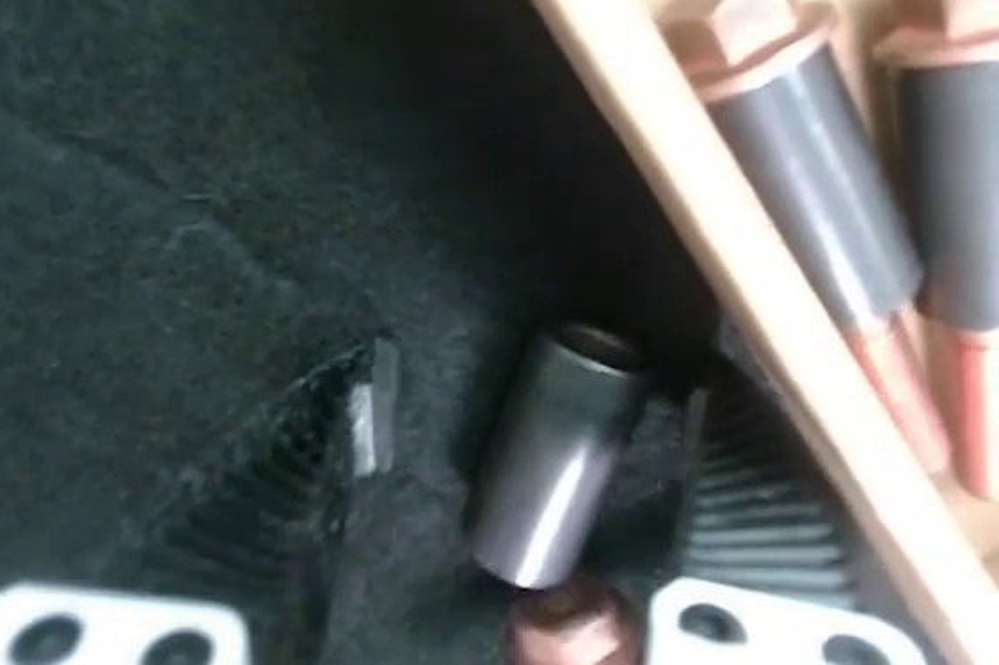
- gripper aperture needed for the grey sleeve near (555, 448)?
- ~16 mm
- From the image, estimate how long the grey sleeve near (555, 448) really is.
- ~37 mm
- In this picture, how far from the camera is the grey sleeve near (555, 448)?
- ~110 mm
